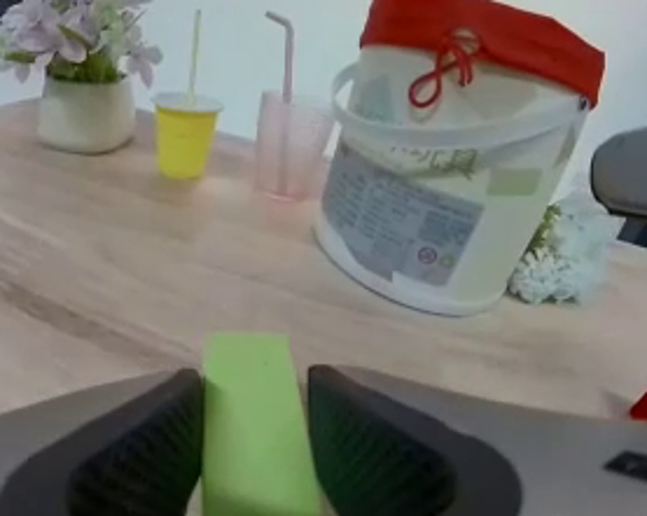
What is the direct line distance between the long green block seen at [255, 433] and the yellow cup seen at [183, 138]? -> 272 mm
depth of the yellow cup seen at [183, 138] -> 293 mm
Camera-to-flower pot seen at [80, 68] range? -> 247 mm
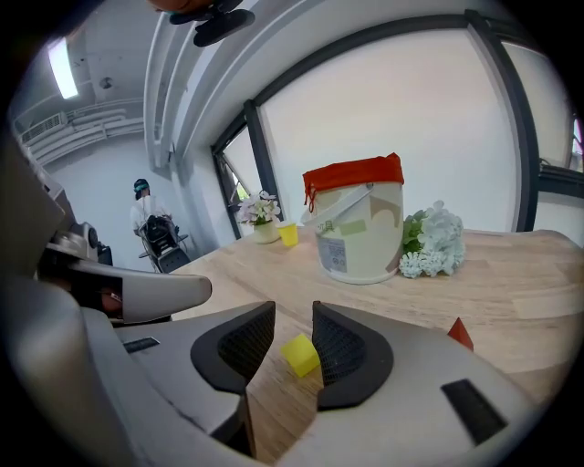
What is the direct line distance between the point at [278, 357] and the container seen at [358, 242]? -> 187 mm
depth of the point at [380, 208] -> 169 mm
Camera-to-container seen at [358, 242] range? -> 193 mm
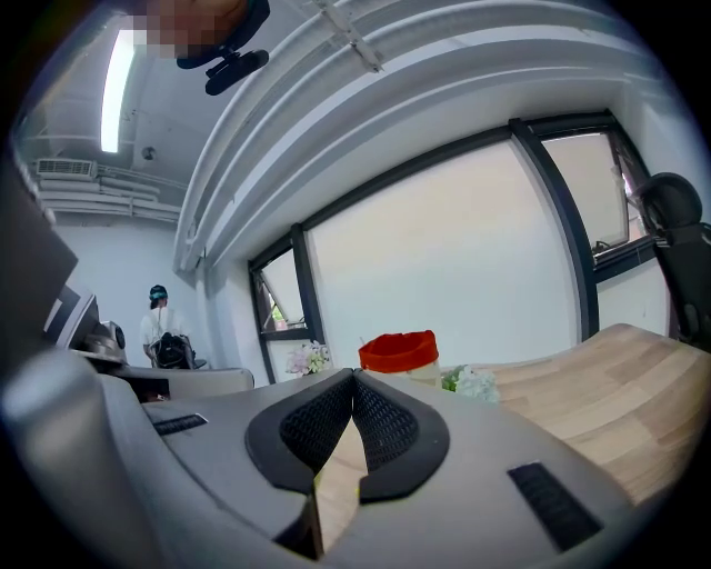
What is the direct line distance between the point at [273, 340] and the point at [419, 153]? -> 1948 mm
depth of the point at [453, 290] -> 803 mm
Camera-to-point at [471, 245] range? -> 751 mm
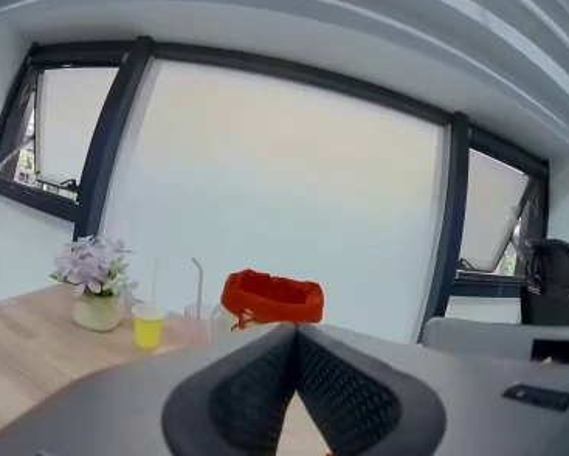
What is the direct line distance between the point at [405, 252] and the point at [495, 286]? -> 665 mm
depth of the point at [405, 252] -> 1051 mm
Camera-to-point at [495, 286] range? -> 1057 mm
